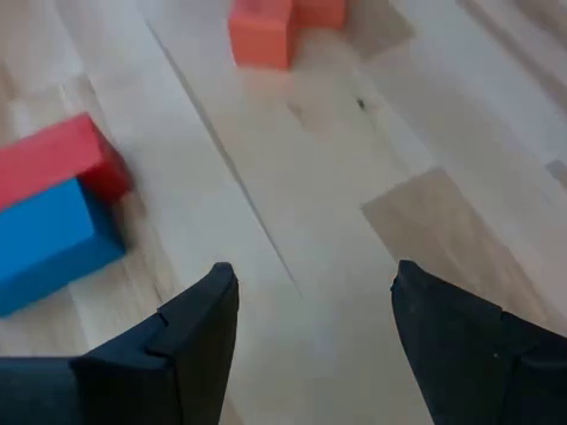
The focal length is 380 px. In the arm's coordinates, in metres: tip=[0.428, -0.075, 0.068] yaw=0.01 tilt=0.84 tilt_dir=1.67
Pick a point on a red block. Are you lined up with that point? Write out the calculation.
Red block: pixel (32, 165)
Going straight down, the gripper lands at: (317, 324)
Offset right in the picture ≈ -0.113 m
Offset up in the picture ≈ 0.058 m
Picture right, in the arm's axes = (cos(yaw), sin(yaw)) = (cos(0.01), sin(0.01)) = (1.000, 0.010)
Picture up, in the arm's axes = (-sin(yaw), cos(yaw)) = (-0.010, 1.000)
Move = offset right × picture right + offset up × picture up = -0.113 × (1.000, 0.010) + 0.058 × (-0.010, 1.000) = (-0.114, 0.057) m
Target = tip + move = (0.428, -0.075) + (-0.114, 0.057) = (0.314, -0.018) m
Distance to move = √((-0.114)² + 0.057²) = 0.127 m
Lined up (within 0.02 m)? 0.127 ≥ 0.02, so no
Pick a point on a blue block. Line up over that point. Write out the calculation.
Blue block: pixel (21, 255)
Going straight down, the gripper lands at: (317, 324)
Offset right in the picture ≈ -0.108 m
Offset up in the picture ≈ 0.019 m
Picture right, in the arm's axes = (cos(yaw), sin(yaw)) = (cos(0.01), sin(0.01)) = (1.000, 0.010)
Picture up, in the arm's axes = (-sin(yaw), cos(yaw)) = (-0.010, 1.000)
Move = offset right × picture right + offset up × picture up = -0.108 × (1.000, 0.010) + 0.019 × (-0.010, 1.000) = (-0.108, 0.018) m
Target = tip + move = (0.428, -0.075) + (-0.108, 0.018) = (0.320, -0.057) m
Distance to move = √((-0.108)² + 0.018²) = 0.109 m
Lined up already (within 0.02 m)? 0.109 ≥ 0.02, so no
